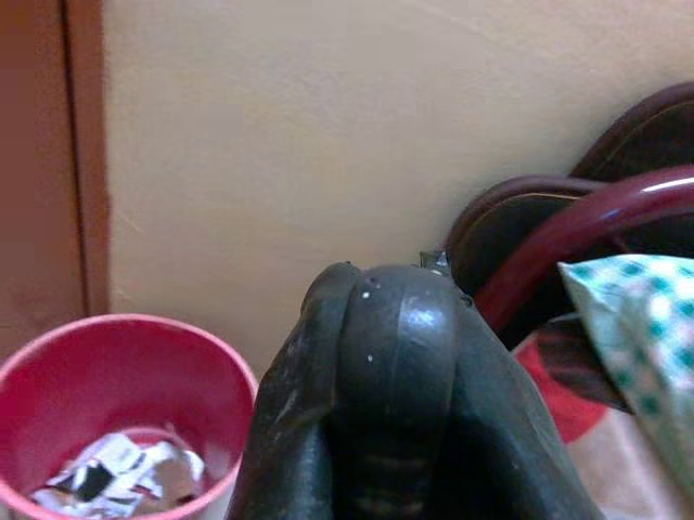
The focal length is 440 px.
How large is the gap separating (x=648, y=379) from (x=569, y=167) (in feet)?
0.85

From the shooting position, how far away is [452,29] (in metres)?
0.42

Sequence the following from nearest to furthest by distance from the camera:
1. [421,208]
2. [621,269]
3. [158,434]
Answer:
[621,269]
[421,208]
[158,434]

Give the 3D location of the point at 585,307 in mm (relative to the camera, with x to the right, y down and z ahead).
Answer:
(218, 49, 410)

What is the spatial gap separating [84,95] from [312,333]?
50.9 cm

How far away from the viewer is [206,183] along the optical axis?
1.722 feet

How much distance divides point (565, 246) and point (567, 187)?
8.5 cm

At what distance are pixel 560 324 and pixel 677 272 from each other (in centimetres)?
11.4

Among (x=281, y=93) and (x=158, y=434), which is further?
(x=158, y=434)

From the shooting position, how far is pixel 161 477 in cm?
69.6

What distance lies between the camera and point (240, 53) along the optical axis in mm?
433

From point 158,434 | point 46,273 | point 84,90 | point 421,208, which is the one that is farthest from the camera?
point 158,434

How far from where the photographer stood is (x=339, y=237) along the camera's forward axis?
1.884ft

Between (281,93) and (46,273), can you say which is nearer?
(281,93)

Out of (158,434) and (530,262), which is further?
(158,434)

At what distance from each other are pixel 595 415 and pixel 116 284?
607mm

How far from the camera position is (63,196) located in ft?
1.76

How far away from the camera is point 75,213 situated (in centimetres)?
55.2

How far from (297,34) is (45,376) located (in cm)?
52.7

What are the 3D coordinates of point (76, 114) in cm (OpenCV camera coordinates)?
(-29.0, -14.9, 47.1)

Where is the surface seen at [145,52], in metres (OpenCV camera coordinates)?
(-0.199, -0.198, 0.433)

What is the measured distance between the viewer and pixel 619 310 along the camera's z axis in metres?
0.39

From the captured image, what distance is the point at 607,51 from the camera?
439 mm
